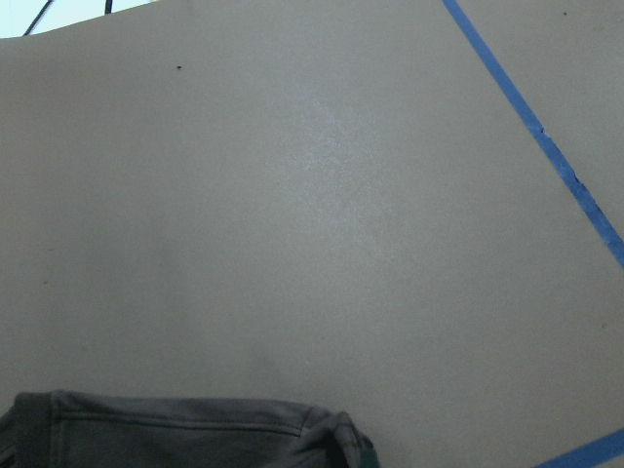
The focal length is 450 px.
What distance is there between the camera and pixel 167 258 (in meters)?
0.273

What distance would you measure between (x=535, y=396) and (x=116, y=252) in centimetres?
25.0

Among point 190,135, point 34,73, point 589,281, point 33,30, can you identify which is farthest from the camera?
point 33,30

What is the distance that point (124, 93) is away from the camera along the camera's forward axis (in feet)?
1.078

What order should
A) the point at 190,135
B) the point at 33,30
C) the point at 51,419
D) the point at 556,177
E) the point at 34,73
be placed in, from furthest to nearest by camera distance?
the point at 33,30, the point at 34,73, the point at 190,135, the point at 556,177, the point at 51,419

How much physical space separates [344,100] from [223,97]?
0.087m

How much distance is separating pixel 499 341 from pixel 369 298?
7.4 centimetres

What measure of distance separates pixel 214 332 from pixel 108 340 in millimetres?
59

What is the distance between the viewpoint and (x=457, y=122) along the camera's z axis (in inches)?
12.10

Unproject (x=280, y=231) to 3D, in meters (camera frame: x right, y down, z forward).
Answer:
(-0.020, -0.001, 0.278)

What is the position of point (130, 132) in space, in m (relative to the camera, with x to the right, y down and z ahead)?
(-0.127, -0.070, 0.313)

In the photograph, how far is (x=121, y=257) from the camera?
0.274m

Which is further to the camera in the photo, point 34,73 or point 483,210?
point 34,73

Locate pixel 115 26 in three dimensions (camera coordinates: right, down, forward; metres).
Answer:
(-0.157, -0.164, 0.358)

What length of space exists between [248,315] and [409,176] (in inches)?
5.25

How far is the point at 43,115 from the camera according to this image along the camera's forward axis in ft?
1.057

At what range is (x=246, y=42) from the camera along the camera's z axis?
0.346 metres

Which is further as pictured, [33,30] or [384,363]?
[33,30]

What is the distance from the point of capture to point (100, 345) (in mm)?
252

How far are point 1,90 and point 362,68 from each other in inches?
10.57

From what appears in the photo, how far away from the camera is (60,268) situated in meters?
0.273

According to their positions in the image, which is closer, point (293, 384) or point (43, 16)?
point (293, 384)

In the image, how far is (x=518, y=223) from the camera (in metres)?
0.274
